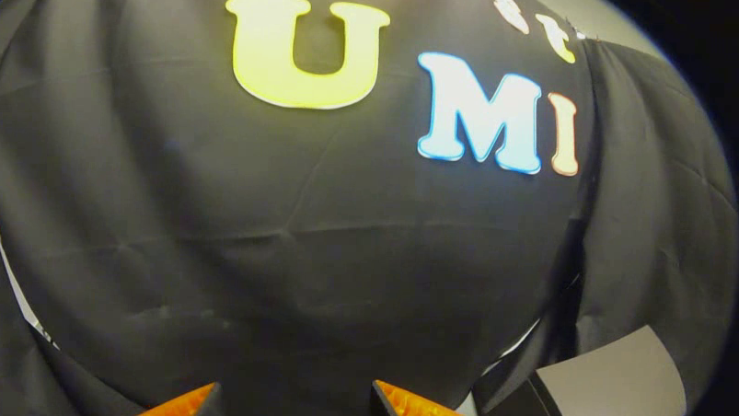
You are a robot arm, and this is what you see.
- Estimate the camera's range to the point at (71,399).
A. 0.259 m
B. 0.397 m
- A
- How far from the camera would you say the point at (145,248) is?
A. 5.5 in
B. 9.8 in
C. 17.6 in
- C
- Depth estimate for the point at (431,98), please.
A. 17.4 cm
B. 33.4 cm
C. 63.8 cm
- C
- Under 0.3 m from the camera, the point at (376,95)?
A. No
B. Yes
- A
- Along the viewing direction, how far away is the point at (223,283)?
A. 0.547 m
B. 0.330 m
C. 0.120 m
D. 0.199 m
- A
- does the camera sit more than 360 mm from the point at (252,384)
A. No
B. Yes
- B
